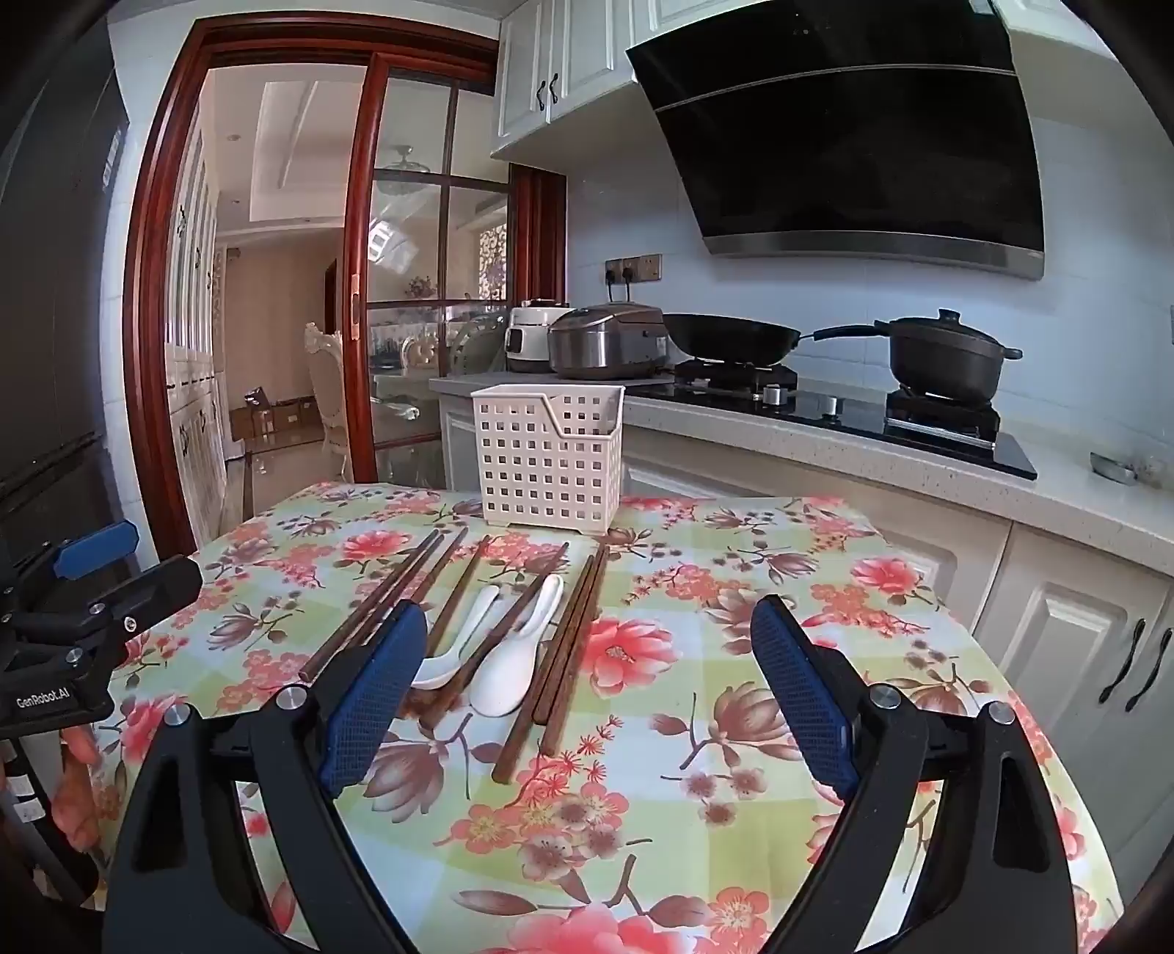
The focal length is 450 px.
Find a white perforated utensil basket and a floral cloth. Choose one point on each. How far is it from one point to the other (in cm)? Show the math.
White perforated utensil basket: at (548, 442), depth ≈ 45.0 cm
Floral cloth: at (679, 820), depth ≈ 16.6 cm
Offset across the image ≈ 21.6 cm
Depth offset = 45.0 − 16.6 = 28.4 cm
Distance = √(offset across the image² + depth offset²) = √(21.6² + 28.4²) = 35.7 cm
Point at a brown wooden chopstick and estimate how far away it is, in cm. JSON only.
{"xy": [467, 577], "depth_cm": 38.1}
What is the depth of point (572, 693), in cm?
25.5
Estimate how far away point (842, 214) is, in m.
0.766
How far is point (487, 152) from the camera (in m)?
1.400
